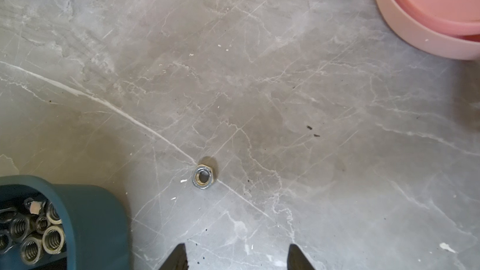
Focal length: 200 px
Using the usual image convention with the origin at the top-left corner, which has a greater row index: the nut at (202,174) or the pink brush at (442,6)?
the nut
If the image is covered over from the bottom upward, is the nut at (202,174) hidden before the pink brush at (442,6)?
yes
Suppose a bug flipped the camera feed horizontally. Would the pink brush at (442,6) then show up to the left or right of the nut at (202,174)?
left
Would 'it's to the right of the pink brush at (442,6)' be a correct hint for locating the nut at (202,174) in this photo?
no
